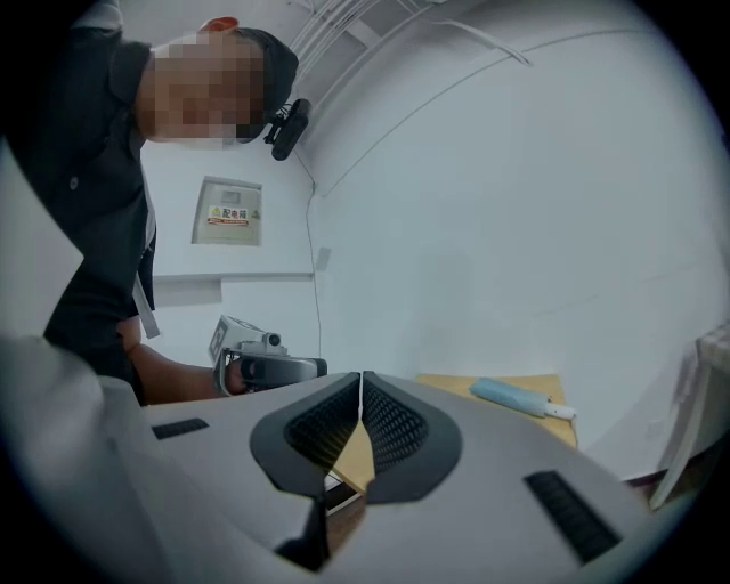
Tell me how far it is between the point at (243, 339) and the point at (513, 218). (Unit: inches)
I'd say 35.0 inches.
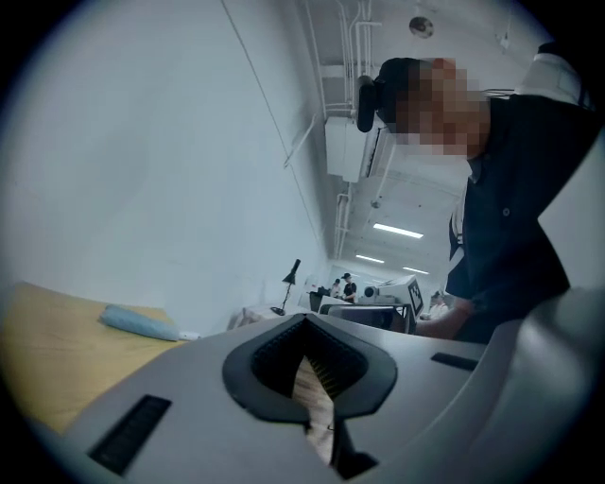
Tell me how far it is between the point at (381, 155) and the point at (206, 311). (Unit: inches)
I'd say 105.7 inches.
